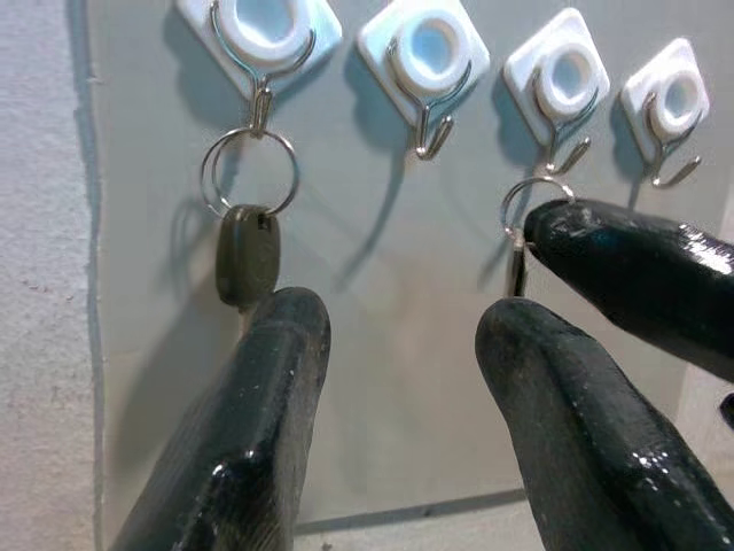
Measured from the camera, the farther of pixel (521, 393) and the dark car key near (247, 251) is the dark car key near (247, 251).
Along the camera's viewing axis, pixel (465, 18) is 0.158 m out.
Pixel (336, 212) appears at a camera distance of 0.165 m.
